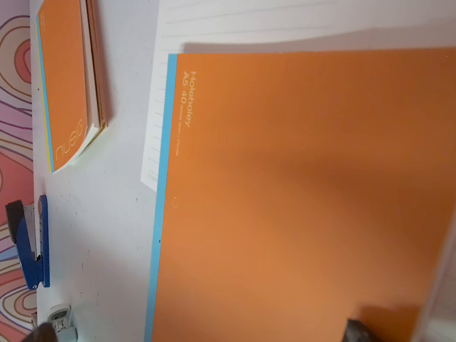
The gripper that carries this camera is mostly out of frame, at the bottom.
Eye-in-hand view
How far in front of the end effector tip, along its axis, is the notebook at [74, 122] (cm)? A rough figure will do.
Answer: roughly 25 cm
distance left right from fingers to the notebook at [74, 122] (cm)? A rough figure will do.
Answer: 14 cm to the left
